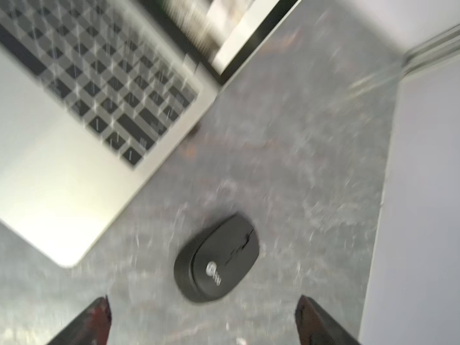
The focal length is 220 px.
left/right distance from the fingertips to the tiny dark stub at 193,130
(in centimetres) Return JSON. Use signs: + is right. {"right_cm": -1.0}
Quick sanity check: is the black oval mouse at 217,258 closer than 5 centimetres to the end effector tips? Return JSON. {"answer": false}
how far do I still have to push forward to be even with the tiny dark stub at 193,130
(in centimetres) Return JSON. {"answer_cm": 17.2}
